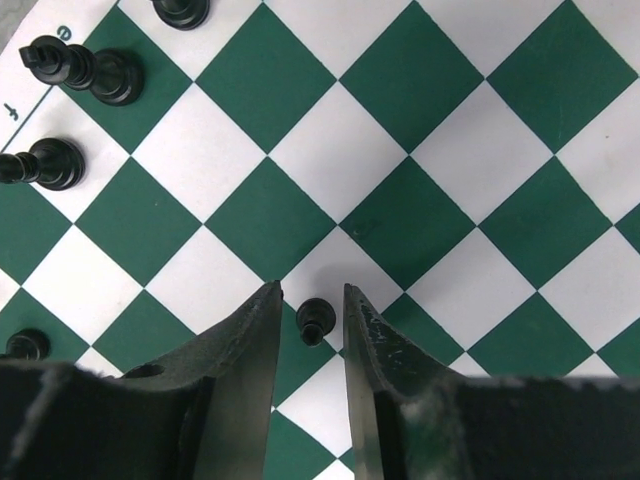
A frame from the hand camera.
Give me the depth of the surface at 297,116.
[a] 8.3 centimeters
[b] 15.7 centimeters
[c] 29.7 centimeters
b
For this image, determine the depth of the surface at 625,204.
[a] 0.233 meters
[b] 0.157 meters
b
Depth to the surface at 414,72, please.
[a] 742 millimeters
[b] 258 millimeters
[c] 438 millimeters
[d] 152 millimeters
d
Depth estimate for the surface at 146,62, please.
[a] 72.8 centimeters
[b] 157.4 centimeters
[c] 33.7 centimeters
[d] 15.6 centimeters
d
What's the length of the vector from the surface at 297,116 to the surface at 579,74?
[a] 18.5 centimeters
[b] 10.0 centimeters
b
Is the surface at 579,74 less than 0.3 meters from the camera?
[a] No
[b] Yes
b
